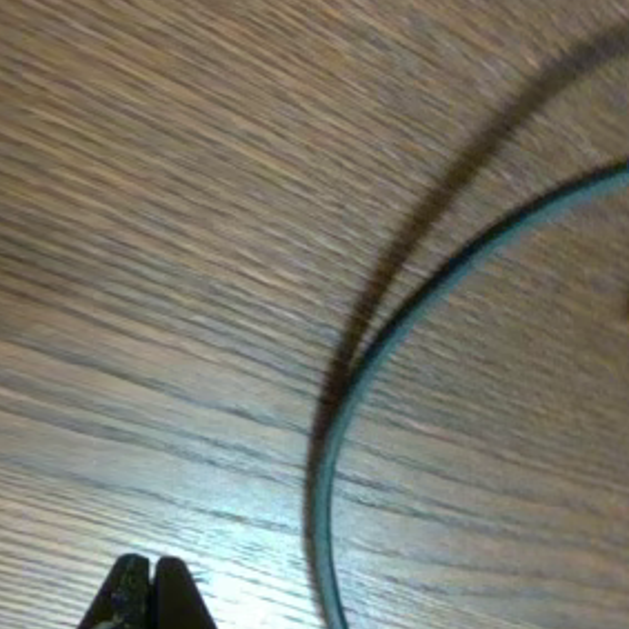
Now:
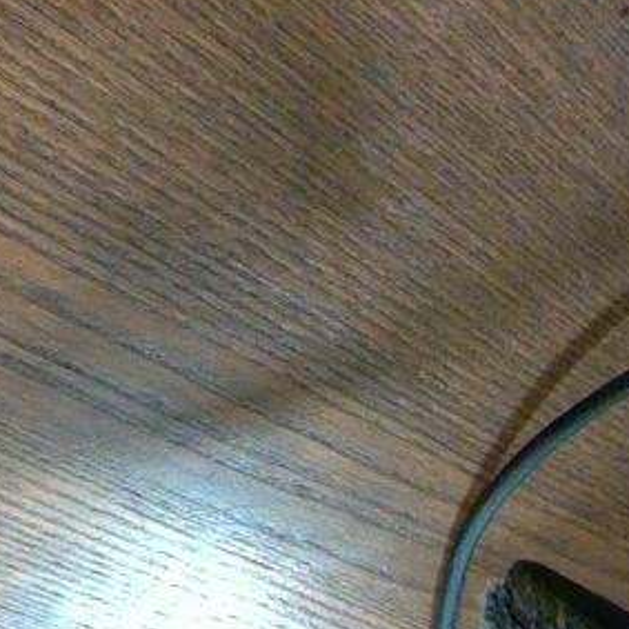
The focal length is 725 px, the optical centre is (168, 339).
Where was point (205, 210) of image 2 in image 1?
out of view
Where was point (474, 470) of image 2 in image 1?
[311, 390]
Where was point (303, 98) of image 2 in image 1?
out of view
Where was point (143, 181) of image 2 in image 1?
out of view
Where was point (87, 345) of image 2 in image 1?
out of view
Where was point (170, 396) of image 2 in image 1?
out of view
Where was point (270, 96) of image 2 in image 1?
out of view
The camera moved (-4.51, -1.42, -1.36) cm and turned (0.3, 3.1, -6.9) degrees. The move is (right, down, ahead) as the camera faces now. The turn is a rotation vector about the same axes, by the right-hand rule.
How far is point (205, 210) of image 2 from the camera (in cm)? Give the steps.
In image 1: out of view, so can't triangulate
Depth ≈ 11.6 cm
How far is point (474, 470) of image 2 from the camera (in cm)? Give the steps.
In image 1: (311, 390)
Lens distortion: small
Without the rotation = (311, 390) rotated by (-0.3, -3.1, 6.9) degrees = (263, 408)
Parallax in x = 263 − 474 = -211 px
Pixels from centre = 263 − 168 = 95 px
Depth = (focal length × move right − pixels from centre × move ahead) ÷ parallax = (725 × (-4.51) − 95 × (-1.36)) ÷ (-211) = (-3269.75 − (-129.2)) ÷ (-211) = -3140.55 ÷ (-211) = 14.9 cm
